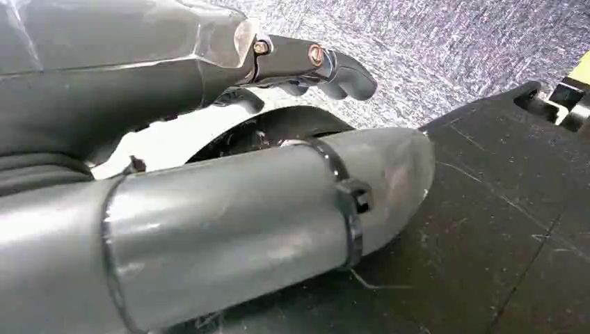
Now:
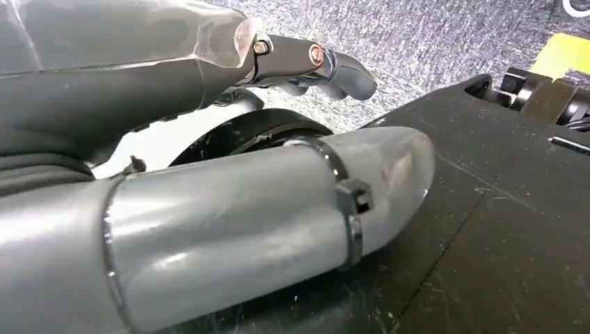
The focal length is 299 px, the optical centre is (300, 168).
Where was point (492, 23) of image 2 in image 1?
[537, 16]
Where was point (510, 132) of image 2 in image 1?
[568, 161]
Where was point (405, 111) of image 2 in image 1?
[449, 124]
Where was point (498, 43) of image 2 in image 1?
[540, 39]
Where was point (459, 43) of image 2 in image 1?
[497, 35]
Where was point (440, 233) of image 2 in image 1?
[491, 291]
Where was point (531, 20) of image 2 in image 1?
[581, 17]
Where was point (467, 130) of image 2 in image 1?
[519, 154]
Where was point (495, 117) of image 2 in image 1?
[550, 140]
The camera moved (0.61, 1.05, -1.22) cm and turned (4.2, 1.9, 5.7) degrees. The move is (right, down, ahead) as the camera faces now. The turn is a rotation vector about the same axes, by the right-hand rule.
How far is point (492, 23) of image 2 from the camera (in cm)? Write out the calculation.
Same point in image 1: (537, 16)
Lens distortion: small
With the camera's turn undone = (537, 16) rotated by (-4.2, -1.9, -5.7) degrees = (499, 25)
Disparity in x = 499 − 492 = 7 px, too small to triangulate
Estimated depth ≈ 59.8 cm
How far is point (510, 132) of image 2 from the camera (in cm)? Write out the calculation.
Same point in image 1: (568, 161)
Lens distortion: small
With the camera's turn undone = (568, 161) rotated by (-4.2, -1.9, -5.7) degrees = (549, 157)
Disparity in x = 549 − 510 = 39 px
Pixels from centre = 549 − 300 = 249 px
Depth = (focal length × move right − pixels from centre × move ahead) ÷ disparity = (299 × 0.61 − 249 × (-1.22)) ÷ 39 = (182.39 − (-303.78)) ÷ 39 = 486.17 ÷ 39 = 12.5 cm
